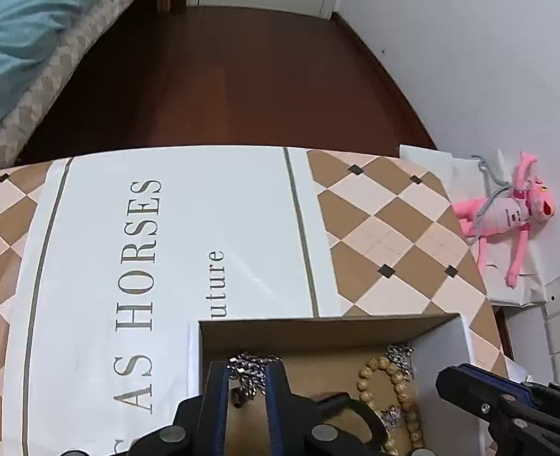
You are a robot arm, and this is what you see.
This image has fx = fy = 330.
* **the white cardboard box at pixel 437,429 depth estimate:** 18.9 centimetres
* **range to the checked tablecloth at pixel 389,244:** 30.3 centimetres
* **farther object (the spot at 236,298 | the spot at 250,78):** the spot at 250,78
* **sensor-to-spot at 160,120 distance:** 99.0 centimetres
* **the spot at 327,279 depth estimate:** 26.6 centimetres
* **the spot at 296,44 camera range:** 153.4 centimetres
